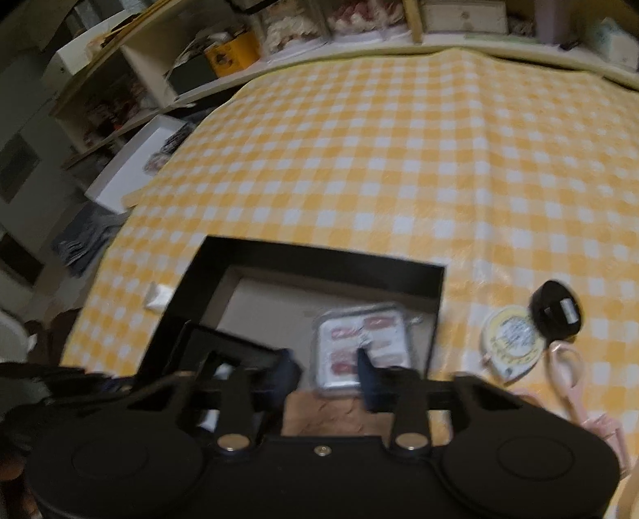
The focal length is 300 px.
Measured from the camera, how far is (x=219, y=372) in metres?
0.228

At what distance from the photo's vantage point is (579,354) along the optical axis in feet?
0.542

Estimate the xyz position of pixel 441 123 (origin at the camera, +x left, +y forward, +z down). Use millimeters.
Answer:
(-152, 333, -172)

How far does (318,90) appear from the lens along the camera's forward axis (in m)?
0.461

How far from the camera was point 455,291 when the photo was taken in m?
0.236

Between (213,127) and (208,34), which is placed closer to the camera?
(213,127)

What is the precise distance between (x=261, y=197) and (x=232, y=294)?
0.416 feet

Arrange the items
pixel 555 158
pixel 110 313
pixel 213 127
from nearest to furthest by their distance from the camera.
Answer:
pixel 555 158
pixel 110 313
pixel 213 127

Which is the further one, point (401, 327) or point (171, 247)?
point (171, 247)

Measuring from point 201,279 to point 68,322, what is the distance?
447 millimetres

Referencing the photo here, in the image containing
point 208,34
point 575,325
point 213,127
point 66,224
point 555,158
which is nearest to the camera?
point 575,325

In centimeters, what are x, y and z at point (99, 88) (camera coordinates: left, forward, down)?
(97.6, 92.6, -78.2)

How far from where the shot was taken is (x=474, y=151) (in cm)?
29.5

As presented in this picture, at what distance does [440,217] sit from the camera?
0.273 metres

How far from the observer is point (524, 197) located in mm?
254

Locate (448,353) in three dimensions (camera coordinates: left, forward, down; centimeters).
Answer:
(-10.0, 21.2, 7.2)

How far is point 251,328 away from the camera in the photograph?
269 mm

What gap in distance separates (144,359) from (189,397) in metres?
0.168

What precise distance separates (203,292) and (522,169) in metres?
0.350

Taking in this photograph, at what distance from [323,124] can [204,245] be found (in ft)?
0.819

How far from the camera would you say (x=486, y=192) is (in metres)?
0.268

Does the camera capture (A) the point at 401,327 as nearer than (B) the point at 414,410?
No

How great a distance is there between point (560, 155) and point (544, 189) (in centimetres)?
7.0
